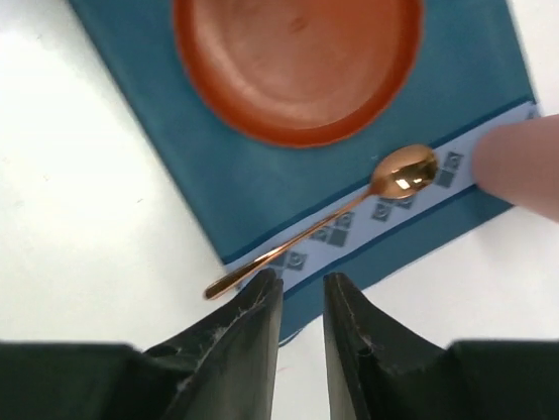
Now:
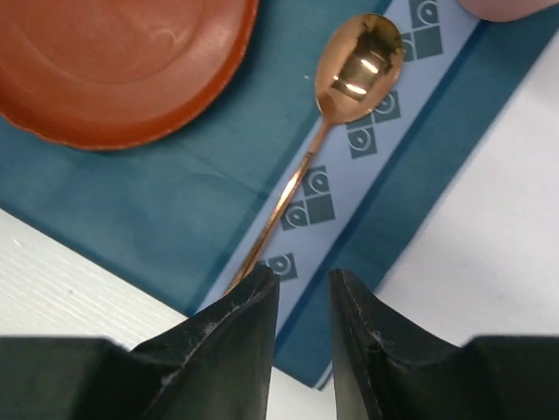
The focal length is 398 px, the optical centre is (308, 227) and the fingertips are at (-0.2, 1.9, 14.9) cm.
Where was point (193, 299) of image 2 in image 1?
[234, 253]
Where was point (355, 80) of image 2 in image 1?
[406, 179]
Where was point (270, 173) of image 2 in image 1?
[321, 200]
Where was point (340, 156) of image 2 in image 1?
[365, 213]
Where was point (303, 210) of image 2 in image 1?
[326, 232]
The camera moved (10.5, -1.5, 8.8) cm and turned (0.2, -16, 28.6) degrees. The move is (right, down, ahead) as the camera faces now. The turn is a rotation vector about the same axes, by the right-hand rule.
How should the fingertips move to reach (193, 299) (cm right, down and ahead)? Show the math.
In image 1: (234, 253)
Lens distortion: small
Without the rotation = (234, 253) rotated by (-0.2, 16, -28.6) degrees = (363, 259)
Disparity in x = 363 - 193 = 170 px
Pixels from centre = 363 - 308 = 55 px
Depth = (focal length × move right - pixels from centre × move ahead) / disparity = (398 × 10.5 - 55 × 8.8) / 170 = (4179 - 484) / 170 = 3695 / 170 = 21.7 cm
Right of the camera = (x - centre x) × depth / focal length = (193 - 308) × 21.7 / 398 = -6.3 cm
Down from the camera = (y - centre y) × depth / focal length = (299 - 227) × 21.7 / 398 = 3.9 cm
From the fingertips = (right, down, depth) - fingertips = (-6.3, 3.9, 21.7) - (-0.2, 1.9, 14.9) = (-6.1, 2.0, 6.8) cm
Would the fingertips close on that exact spot? no
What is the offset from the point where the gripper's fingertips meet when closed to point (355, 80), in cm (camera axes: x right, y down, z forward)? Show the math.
In image 1: (406, 179)
Lens distortion: small
Without the rotation = (406, 179) rotated by (-0.2, 16, -28.6) degrees = (490, 101)
Disparity in x = 490 - 355 = 135 px
Pixels from centre = 490 - 308 = 182 px
Depth = (focal length × move right - pixels from centre × move ahead) / disparity = (398 × 10.5 - 182 × 8.8) / 135 = (4179 - 1601.6) / 135 = 2577.4 / 135 = 19.1 cm
Right of the camera = (x - centre x) × depth / focal length = (355 - 308) × 19.1 / 398 = 2.3 cm
Down from the camera = (y - centre y) × depth / focal length = (80 - 227) × 19.1 / 398 = -7.1 cm
From the fingertips = (right, down, depth) - fingertips = (2.3, -7.1, 19.1) - (-0.2, 1.9, 14.9) = (2.5, -9.0, 4.2) cm
Would the fingertips close on that exact spot? no
